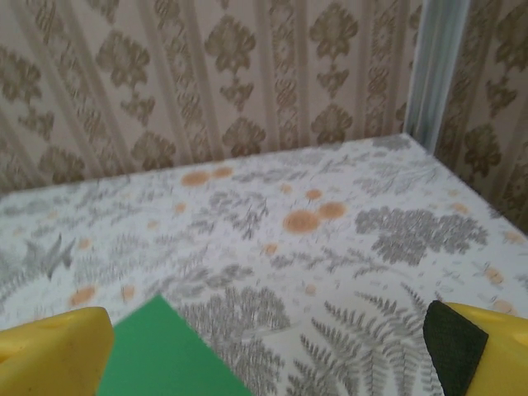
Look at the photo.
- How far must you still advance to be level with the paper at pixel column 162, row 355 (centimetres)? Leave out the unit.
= 11.0
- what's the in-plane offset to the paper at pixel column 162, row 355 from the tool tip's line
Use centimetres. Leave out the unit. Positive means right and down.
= [-8.4, +15.1]
